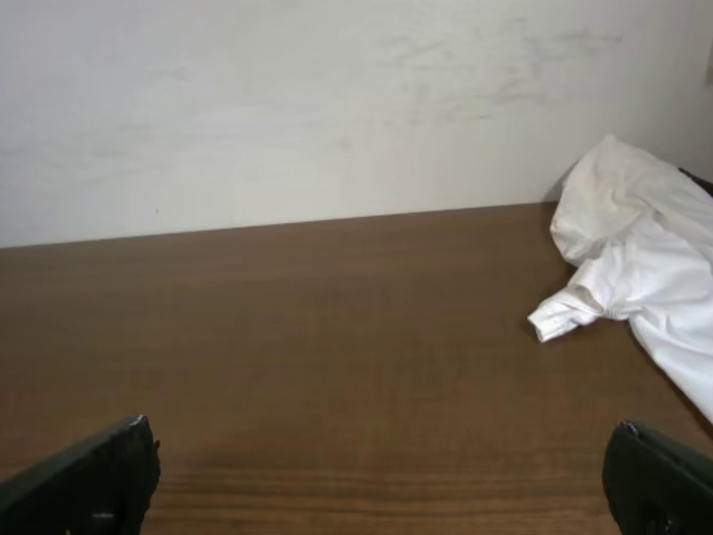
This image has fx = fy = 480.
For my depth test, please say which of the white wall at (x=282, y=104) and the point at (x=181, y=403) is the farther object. white wall at (x=282, y=104)
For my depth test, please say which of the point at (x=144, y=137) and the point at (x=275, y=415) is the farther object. point at (x=144, y=137)
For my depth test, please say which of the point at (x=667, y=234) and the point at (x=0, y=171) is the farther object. point at (x=0, y=171)
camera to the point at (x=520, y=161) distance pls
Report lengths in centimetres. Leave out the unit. 58.2
